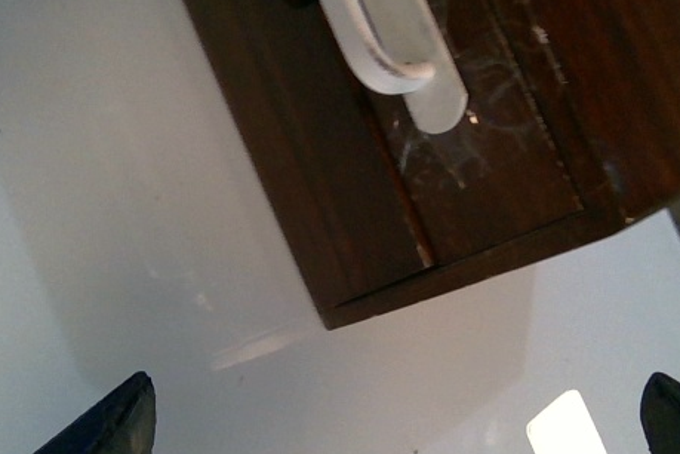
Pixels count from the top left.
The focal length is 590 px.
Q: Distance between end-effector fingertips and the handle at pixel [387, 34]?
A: Around 188 millimeters
